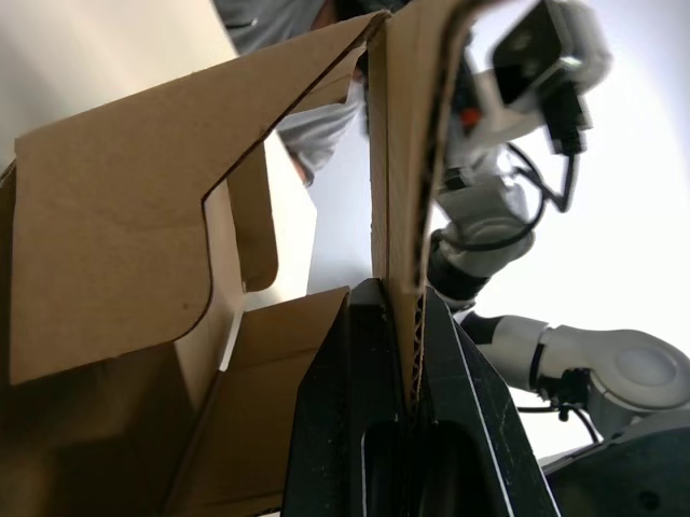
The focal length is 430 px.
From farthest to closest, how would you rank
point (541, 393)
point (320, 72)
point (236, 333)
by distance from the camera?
point (541, 393) > point (236, 333) > point (320, 72)

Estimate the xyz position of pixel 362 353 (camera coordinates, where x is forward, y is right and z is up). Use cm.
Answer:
(6.8, 0.3, -1.5)

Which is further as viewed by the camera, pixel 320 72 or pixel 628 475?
pixel 628 475

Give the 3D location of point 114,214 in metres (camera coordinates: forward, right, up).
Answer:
(0.077, -0.043, 0.008)

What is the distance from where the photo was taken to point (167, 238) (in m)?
0.075

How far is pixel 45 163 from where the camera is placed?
0.083m

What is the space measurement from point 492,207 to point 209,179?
29.2 centimetres

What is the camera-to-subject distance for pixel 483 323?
0.389 metres

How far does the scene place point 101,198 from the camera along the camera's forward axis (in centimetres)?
7.8

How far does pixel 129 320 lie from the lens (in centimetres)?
7.6

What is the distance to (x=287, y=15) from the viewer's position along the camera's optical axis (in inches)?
35.15

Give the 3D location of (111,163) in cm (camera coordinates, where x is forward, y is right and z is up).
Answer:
(7.9, -4.4, 1.8)

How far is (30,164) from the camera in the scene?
0.085m

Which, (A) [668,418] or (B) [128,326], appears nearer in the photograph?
(B) [128,326]

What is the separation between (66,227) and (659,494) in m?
0.296

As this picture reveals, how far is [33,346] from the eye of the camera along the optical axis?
80 millimetres

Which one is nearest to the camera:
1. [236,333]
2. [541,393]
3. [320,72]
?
[320,72]

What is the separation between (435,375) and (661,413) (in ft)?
0.928

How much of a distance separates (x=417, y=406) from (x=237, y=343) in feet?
0.516

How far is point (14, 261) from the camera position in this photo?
0.082 m

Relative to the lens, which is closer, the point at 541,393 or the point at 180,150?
the point at 180,150

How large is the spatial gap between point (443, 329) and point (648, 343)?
321 millimetres

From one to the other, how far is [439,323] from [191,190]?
0.049 metres
